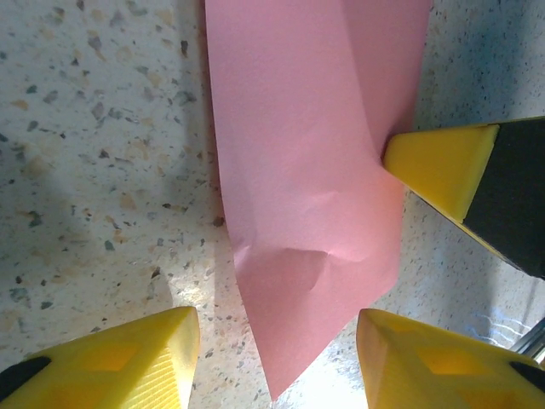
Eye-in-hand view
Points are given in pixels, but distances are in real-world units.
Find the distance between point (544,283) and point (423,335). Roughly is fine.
approx. 0.43 m
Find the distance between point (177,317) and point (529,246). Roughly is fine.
approx. 0.12 m
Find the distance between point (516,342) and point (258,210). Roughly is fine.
approx. 0.42 m
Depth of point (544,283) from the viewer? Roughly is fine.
approx. 0.39 m
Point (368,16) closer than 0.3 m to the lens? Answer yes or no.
yes
